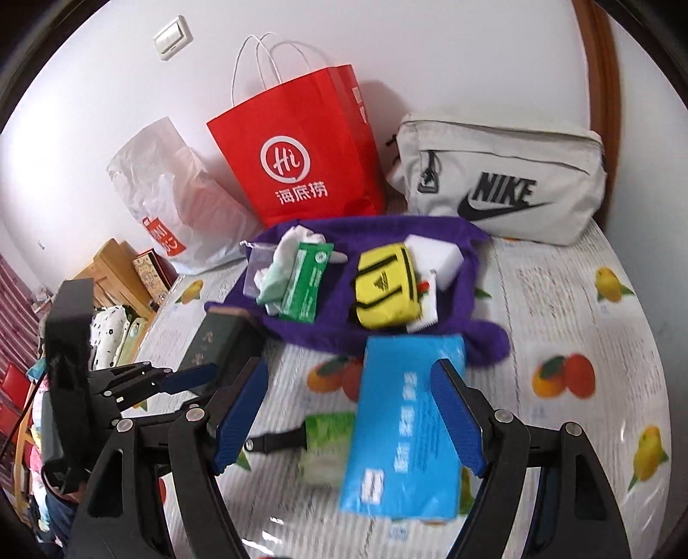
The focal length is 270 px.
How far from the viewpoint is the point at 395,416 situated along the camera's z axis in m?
0.182

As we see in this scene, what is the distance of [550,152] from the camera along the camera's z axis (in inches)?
9.60

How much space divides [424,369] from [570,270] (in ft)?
0.894

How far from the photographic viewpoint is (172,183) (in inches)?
13.49

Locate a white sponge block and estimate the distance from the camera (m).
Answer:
[437, 254], 0.286 m

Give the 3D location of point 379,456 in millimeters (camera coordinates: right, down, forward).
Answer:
(21, 119, 166)

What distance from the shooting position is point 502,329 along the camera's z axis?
0.242m

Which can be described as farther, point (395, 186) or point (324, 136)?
point (395, 186)

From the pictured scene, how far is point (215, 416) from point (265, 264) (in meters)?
0.363

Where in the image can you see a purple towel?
[327,318]

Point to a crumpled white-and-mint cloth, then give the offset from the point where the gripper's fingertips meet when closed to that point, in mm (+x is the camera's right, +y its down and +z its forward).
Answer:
[280, 267], offset (-99, -72, 233)

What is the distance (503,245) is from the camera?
0.335 meters

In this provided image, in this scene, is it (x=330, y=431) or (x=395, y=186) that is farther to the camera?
(x=395, y=186)

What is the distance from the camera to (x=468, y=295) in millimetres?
267

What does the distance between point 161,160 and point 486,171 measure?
0.497 metres

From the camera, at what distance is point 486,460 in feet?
0.186

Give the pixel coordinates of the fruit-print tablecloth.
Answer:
(581,301)

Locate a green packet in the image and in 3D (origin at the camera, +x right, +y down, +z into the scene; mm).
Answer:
(306, 282), at (-60, -14, 365)

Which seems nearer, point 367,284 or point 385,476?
point 385,476

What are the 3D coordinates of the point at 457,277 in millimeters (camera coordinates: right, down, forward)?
(126, -18, 293)

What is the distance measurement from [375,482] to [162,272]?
94.2 cm

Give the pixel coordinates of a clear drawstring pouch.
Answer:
(255, 269)

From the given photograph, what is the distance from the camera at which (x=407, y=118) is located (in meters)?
0.323
